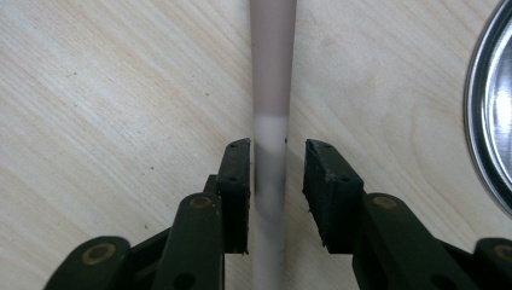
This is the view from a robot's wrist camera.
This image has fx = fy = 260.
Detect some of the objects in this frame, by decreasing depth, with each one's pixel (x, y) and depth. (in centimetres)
round metal plate: [488, 110]; 11.9 cm
white cylindrical stick: [273, 22]; 10.2 cm

